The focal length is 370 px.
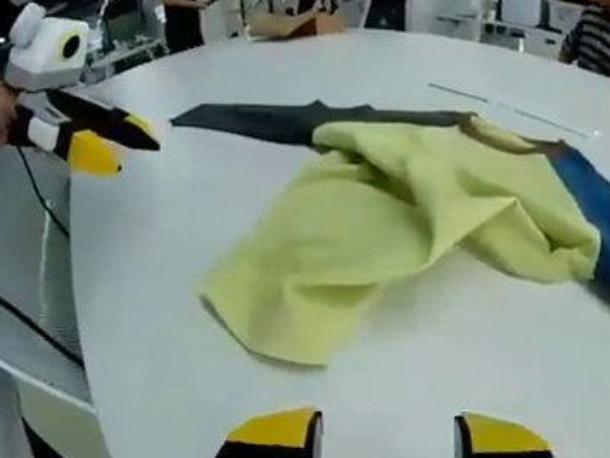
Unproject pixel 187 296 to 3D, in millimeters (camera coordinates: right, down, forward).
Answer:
(-79, 43, 230)

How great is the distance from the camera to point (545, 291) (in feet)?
0.602

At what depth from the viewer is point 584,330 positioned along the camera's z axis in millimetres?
154

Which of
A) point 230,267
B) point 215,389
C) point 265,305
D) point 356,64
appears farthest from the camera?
point 356,64

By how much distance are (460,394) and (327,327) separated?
74 mm

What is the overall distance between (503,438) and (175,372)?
0.554 ft

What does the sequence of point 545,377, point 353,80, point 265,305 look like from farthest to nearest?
point 353,80, point 265,305, point 545,377

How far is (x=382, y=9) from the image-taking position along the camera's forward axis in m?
1.536

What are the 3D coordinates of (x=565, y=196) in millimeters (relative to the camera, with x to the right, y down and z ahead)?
(218, -30, 250)

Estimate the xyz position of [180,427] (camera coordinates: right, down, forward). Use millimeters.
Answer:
(-67, 97, 157)

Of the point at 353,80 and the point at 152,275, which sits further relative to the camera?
the point at 353,80

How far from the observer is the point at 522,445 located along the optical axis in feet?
0.219

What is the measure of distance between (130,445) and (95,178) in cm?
39.4

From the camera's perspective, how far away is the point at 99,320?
22.9 centimetres

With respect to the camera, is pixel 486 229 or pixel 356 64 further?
pixel 356 64

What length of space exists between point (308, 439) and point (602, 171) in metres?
0.395

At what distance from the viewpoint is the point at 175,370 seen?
0.185 m

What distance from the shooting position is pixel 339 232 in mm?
225

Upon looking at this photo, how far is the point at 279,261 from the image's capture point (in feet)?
0.724

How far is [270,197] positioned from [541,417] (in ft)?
0.851

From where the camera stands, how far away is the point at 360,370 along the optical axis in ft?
0.540

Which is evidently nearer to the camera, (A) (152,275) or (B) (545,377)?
(B) (545,377)

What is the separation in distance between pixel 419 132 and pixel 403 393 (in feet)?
0.931
